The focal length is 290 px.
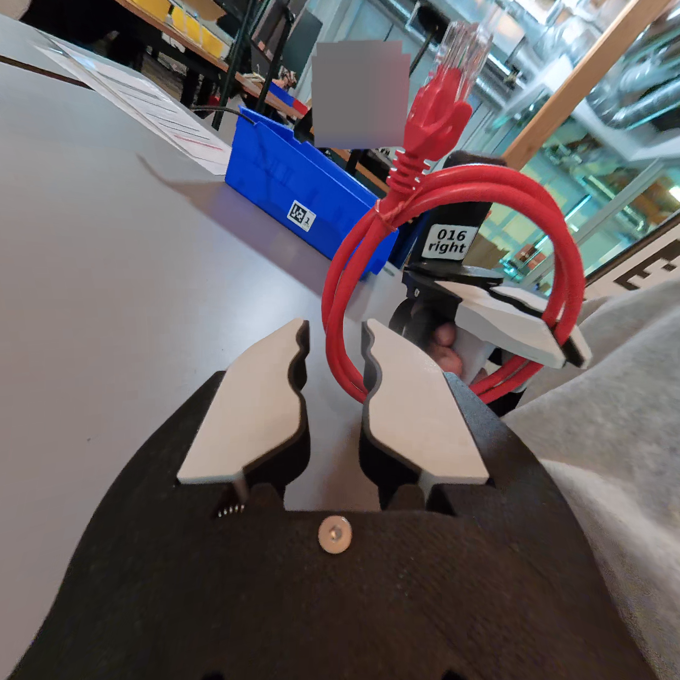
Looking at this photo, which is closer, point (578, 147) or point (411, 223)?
point (411, 223)

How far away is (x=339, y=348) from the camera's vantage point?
139 millimetres

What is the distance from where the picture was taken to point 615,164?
378.4 centimetres

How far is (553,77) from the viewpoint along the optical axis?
3079mm

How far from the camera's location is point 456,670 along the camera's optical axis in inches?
1.46

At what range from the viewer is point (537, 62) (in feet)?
12.484

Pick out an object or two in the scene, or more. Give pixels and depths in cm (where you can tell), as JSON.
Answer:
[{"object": "blue bin", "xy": [279, 184], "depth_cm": 42.7}, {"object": "clear plug", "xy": [437, 114]}, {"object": "grey table", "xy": [110, 294], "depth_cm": 18.8}, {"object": "coiled red network cable", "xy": [333, 294]}]

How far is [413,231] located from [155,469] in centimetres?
201.1

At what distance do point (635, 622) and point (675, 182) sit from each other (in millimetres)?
4806

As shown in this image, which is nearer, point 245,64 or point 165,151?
point 165,151

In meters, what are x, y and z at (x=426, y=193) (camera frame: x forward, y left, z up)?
(0.104, -0.031, 0.053)

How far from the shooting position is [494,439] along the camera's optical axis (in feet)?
0.234

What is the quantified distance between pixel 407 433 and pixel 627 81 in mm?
4514

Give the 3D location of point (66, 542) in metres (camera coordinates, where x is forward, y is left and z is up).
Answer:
(0.104, 0.099, -0.073)

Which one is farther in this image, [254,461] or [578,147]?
[578,147]

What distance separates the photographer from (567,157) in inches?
179.89

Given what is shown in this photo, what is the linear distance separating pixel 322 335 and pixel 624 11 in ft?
11.063

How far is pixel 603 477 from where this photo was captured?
0.224m
